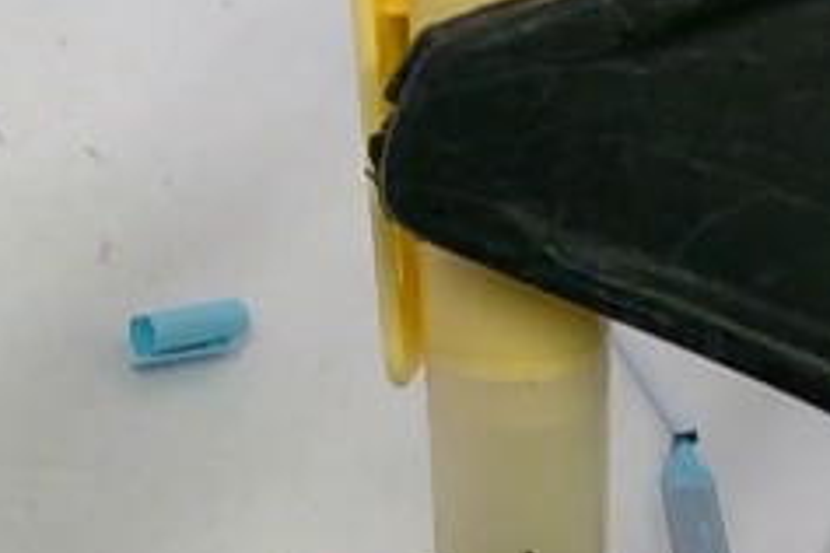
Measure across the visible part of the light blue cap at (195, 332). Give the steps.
True size: about 4.5 cm
Endpoints: (126, 343), (250, 325)
Size in the image = sqrt((250 - 126)^2 + (343 - 325)^2) = 125 px
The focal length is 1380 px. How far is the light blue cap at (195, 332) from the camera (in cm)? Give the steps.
Distance = focal length * true size / size in the image = 1380 * 4.5 / 125 = 49.7 cm
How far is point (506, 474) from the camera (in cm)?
11.0
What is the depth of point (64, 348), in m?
0.493
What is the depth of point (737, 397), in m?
0.659
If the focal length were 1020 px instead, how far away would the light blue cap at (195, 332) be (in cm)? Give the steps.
Distance = focal length * true size / size in the image = 1020 * 4.5 / 125 = 36.7 cm
